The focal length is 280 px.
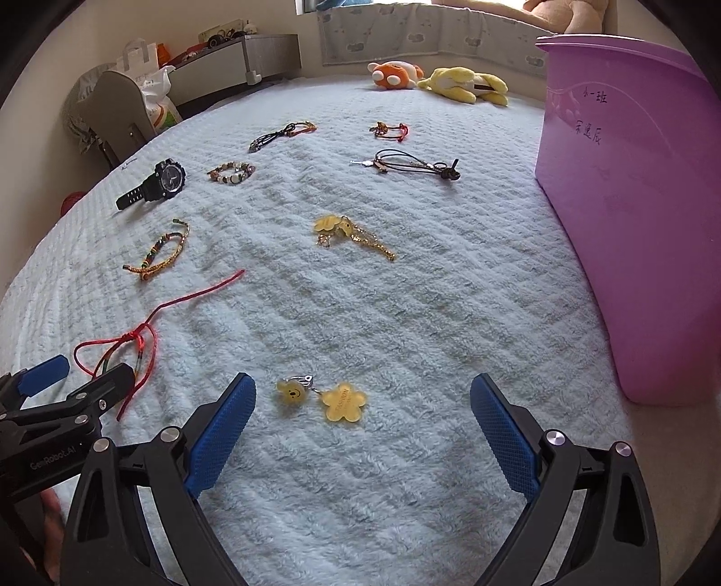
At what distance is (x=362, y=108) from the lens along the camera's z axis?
452 mm

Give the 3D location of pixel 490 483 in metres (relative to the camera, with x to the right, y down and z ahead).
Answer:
(0.056, 0.076, 0.094)

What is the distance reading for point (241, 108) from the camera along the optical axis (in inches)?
23.23

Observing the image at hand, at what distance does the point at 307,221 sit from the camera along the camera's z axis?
0.677 feet

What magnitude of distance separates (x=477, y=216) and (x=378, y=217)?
8.5 cm

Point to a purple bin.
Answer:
(631, 203)

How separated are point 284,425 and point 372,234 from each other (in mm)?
137

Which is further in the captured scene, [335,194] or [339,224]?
[335,194]

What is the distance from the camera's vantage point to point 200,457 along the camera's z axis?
6.4cm

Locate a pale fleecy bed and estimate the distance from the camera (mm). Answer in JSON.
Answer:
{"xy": [406, 316], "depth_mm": 150}

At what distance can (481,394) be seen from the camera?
0.337 ft

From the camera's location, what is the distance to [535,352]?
13.0cm

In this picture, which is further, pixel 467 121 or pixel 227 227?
pixel 467 121

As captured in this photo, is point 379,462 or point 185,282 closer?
point 379,462

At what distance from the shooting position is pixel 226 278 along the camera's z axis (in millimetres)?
171

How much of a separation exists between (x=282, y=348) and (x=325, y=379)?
0.029m

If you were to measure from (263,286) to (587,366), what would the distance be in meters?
0.207

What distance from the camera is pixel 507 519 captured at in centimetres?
8.1

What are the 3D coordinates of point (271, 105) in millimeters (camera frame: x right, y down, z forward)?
(-237, -530, 554)
